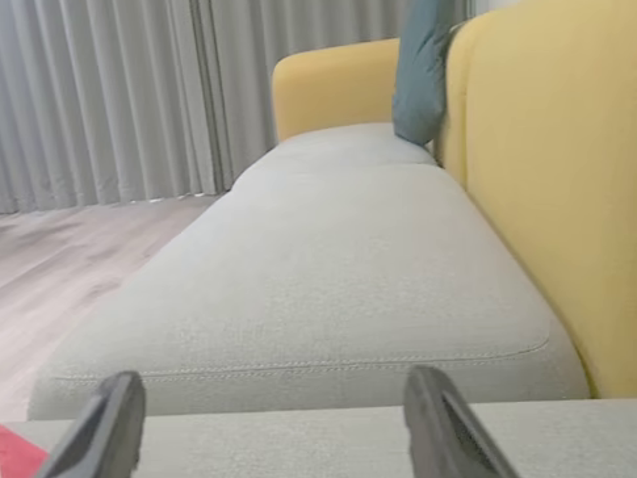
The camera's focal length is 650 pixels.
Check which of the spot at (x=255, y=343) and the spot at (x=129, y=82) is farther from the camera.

The spot at (x=129, y=82).

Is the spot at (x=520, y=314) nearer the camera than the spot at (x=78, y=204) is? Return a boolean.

True

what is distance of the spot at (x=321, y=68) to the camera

Around 2.84 m.

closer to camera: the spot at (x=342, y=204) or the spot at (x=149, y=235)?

The spot at (x=342, y=204).

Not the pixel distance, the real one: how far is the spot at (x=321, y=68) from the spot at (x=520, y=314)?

Around 2.34 m.

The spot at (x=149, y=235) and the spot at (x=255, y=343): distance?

Around 2.34 m.

